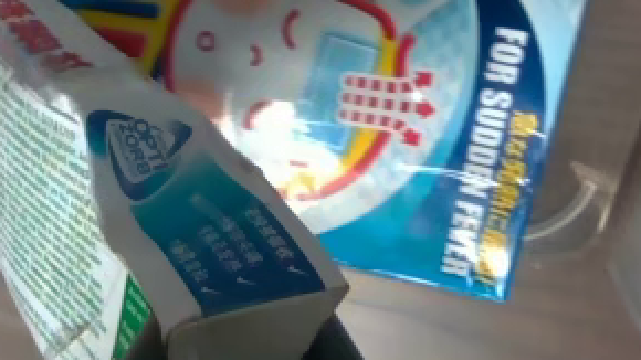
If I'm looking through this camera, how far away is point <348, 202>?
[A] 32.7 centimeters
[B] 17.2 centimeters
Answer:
B
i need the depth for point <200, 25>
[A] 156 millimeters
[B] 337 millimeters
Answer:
A
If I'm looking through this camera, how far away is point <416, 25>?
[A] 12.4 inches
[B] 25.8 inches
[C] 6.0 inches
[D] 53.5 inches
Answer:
C
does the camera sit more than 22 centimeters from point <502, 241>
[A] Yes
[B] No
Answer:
B
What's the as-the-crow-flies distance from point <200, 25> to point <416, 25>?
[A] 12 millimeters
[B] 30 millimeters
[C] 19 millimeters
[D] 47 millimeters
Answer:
D
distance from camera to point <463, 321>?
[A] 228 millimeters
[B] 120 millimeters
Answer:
A
